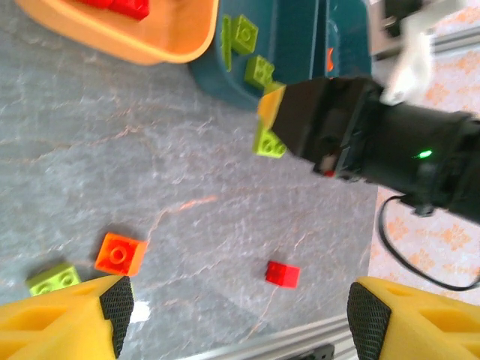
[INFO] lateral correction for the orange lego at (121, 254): left
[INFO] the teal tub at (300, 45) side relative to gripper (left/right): right
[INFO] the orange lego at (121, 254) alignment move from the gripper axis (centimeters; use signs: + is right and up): (-10.7, -10.4)
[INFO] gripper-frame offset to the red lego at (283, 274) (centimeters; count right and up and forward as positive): (6.2, -23.5, 25.6)
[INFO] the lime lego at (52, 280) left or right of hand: left
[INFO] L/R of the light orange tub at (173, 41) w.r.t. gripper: left
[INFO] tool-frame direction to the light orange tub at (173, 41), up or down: up
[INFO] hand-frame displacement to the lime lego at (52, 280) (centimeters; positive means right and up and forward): (-14.7, -9.8, 10.1)
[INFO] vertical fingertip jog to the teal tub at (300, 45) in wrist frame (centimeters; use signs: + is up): 6.4
